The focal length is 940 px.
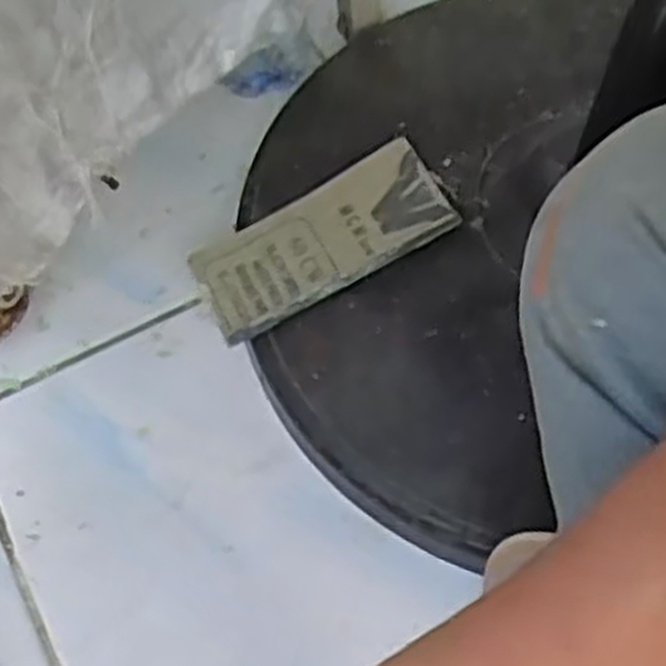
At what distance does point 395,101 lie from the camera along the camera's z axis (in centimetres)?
54.4

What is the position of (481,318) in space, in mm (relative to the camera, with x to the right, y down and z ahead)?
(74, -7, 465)

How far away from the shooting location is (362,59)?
1.869 ft

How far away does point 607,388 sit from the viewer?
31.2 centimetres

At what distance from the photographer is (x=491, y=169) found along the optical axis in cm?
51.1

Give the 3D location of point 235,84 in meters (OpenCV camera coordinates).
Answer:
(-0.062, -0.159, 0.606)

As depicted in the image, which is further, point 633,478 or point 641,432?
point 641,432

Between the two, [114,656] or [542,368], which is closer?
[542,368]

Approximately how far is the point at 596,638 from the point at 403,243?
0.28m

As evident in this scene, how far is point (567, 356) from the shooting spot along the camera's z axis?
1.054 ft

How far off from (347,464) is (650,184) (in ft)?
0.70

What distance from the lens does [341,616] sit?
1.509ft

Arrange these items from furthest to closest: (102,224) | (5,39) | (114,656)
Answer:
1. (102,224)
2. (114,656)
3. (5,39)

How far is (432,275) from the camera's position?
0.48m

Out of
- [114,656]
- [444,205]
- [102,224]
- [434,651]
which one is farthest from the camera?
[102,224]

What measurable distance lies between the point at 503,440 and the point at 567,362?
132 millimetres

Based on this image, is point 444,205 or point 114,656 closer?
point 114,656

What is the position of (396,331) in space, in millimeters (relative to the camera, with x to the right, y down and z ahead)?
(32, -1, 478)

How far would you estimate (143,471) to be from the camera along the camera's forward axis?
49.3 cm

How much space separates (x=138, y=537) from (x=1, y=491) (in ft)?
0.27

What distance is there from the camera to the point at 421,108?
0.54 metres

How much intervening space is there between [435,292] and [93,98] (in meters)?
0.19

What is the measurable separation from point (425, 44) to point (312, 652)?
355 mm
